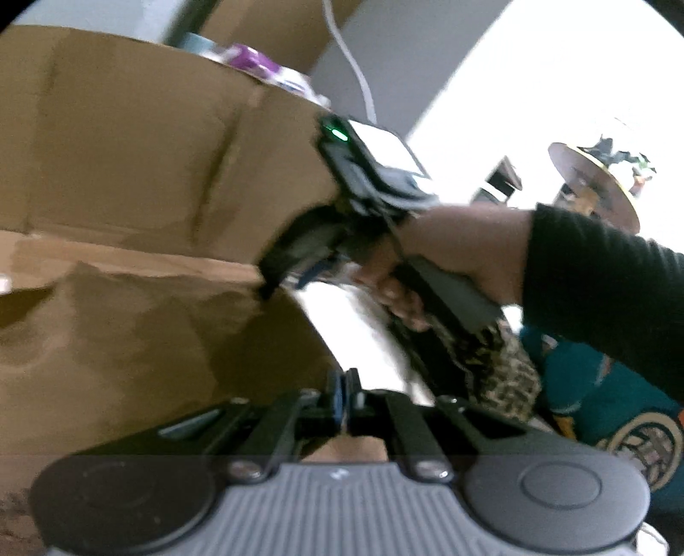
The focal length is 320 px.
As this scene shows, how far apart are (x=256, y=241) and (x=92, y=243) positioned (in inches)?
7.98

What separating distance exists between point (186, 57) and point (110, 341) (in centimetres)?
25.0

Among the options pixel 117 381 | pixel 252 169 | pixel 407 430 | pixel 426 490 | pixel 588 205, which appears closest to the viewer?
pixel 426 490

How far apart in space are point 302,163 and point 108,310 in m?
0.24

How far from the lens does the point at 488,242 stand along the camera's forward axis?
0.558 ft

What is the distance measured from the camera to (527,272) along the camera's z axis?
0.16 metres

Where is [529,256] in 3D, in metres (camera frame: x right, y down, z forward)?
(0.110, -0.026, 0.158)

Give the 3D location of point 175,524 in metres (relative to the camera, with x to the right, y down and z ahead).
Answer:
(-0.028, 0.039, 0.039)

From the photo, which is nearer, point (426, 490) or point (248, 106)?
point (426, 490)

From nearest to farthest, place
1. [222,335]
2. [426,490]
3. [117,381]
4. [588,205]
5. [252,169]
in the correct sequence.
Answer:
[426,490]
[117,381]
[222,335]
[252,169]
[588,205]

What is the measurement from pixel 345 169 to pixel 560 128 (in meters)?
2.28

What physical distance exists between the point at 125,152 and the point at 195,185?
3.42 inches

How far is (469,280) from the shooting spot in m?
0.19

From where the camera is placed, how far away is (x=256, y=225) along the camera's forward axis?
361 millimetres

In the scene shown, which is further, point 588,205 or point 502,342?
point 588,205

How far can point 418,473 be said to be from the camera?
57mm

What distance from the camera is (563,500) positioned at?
0.04 meters

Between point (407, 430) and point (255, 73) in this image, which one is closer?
point (407, 430)

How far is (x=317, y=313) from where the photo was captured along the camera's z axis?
35.4 centimetres

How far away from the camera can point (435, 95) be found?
34.1cm

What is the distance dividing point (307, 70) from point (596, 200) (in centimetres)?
124.9

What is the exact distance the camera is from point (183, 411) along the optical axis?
7.28 inches

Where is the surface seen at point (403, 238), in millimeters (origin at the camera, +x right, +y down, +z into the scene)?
(40, -40, 194)
